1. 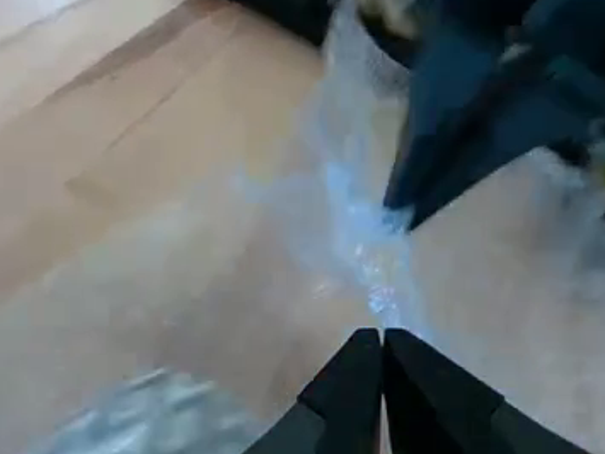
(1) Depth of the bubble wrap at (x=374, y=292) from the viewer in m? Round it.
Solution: About 0.32 m
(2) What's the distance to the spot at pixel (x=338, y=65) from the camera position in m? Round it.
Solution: About 0.46 m
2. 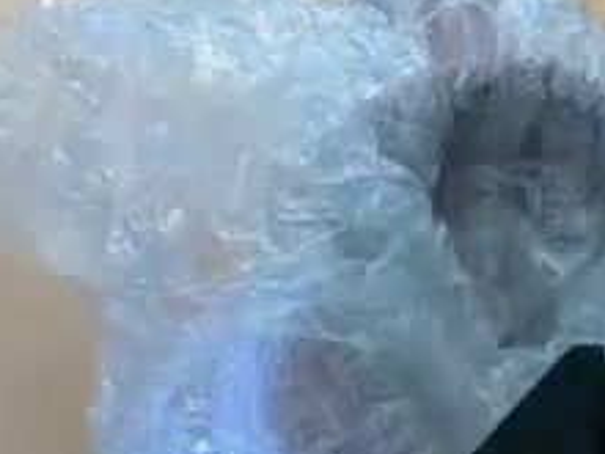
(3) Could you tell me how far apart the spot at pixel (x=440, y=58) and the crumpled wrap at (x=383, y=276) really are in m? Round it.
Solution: About 0.04 m
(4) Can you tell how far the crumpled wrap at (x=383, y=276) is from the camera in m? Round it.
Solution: About 0.12 m
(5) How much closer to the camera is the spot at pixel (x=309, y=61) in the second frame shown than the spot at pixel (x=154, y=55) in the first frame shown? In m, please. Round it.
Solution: 0.25 m
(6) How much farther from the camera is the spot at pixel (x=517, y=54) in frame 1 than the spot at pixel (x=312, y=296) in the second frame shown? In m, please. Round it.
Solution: 0.06 m
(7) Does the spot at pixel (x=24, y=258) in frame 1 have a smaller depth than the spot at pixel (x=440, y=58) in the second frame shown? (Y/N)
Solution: N
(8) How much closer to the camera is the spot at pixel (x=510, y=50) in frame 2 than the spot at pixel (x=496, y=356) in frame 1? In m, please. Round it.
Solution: 0.19 m
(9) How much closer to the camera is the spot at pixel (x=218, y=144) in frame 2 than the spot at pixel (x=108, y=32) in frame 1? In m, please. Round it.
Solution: 0.25 m
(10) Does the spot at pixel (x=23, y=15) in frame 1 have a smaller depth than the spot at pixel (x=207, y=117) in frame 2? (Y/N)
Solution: N
